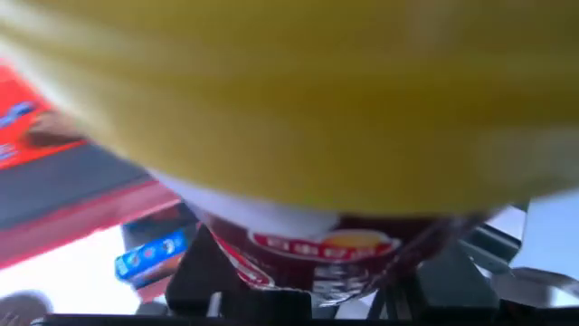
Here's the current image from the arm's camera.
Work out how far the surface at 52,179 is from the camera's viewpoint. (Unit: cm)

roughly 32 cm

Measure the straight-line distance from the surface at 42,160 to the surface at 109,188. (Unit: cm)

roughly 8 cm

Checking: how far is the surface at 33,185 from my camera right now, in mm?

roughly 312 mm

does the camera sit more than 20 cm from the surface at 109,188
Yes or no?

yes

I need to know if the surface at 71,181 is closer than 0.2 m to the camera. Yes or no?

no

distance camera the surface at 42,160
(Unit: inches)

roughly 13 in

